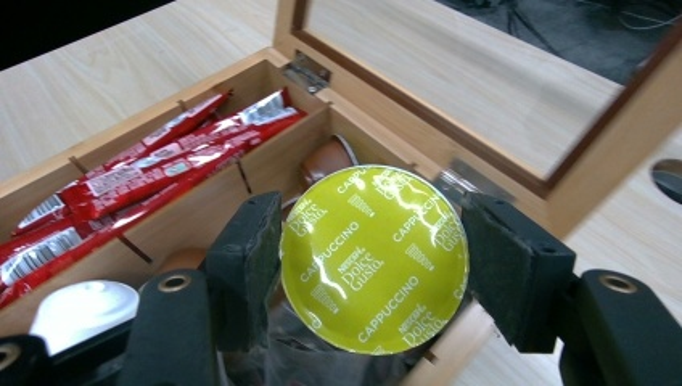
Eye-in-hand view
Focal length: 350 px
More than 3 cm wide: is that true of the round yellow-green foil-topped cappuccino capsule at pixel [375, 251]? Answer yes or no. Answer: yes
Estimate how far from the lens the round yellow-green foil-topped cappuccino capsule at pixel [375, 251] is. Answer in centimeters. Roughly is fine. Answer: 8 cm
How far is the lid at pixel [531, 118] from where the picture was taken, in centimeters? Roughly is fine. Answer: 32 cm
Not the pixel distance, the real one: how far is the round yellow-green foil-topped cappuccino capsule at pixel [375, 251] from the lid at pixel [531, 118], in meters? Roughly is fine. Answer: 0.30 m
